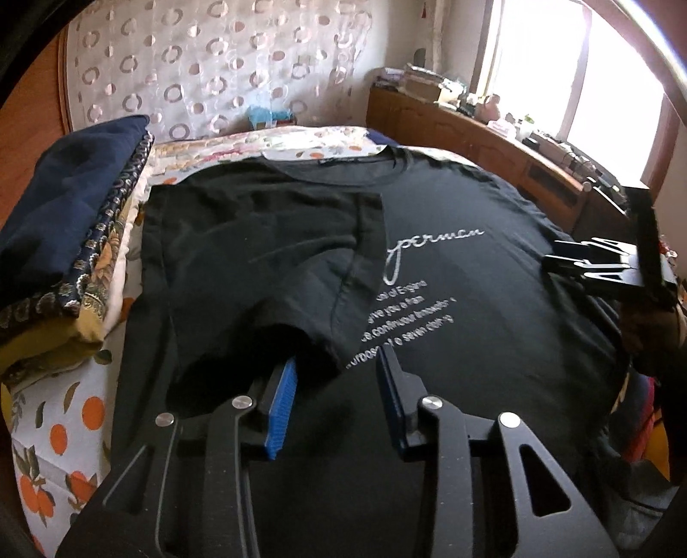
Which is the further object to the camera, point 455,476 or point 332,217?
point 332,217

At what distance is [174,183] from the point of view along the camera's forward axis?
24.7 centimetres

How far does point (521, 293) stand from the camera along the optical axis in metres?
0.189

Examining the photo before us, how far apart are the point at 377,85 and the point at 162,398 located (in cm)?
237.8

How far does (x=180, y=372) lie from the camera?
111 mm

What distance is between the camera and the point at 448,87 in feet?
4.089

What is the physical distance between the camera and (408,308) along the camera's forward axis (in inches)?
6.44

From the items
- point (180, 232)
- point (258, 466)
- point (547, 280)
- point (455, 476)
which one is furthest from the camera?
point (547, 280)

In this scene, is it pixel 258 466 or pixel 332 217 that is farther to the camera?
pixel 332 217

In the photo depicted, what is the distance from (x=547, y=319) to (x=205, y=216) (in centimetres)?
30.6

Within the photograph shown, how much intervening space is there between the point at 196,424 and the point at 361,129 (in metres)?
1.543

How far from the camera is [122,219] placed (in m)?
0.156

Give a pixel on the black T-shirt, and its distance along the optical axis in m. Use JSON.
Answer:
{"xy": [451, 275], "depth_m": 0.191}

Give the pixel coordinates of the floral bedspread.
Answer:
(65, 408)

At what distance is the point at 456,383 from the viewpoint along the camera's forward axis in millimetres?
131

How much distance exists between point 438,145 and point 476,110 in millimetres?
434

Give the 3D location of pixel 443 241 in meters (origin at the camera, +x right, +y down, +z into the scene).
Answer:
(0.095, -0.042, 0.220)

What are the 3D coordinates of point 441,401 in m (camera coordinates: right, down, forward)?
(0.033, 0.035, 0.073)

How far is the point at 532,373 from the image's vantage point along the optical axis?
0.137m
